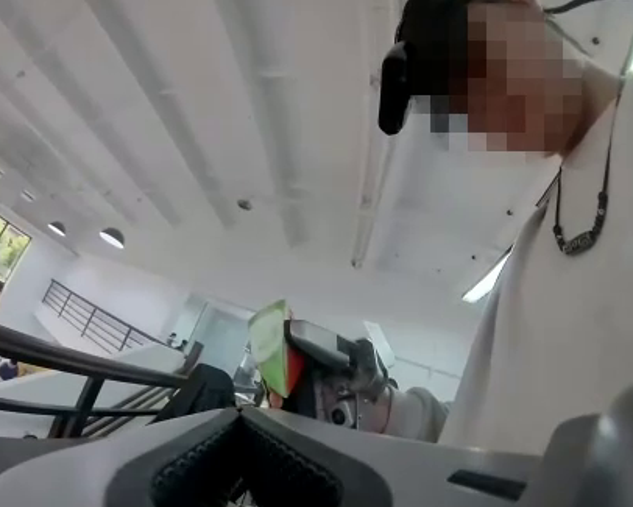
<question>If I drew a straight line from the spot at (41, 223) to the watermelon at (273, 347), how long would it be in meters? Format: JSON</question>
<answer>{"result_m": 6.75}</answer>
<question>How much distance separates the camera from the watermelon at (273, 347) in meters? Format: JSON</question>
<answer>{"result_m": 0.21}</answer>
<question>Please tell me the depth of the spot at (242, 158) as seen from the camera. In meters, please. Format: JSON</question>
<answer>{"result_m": 2.98}</answer>
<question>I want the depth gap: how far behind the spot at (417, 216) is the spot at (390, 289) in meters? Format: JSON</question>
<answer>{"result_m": 0.80}</answer>
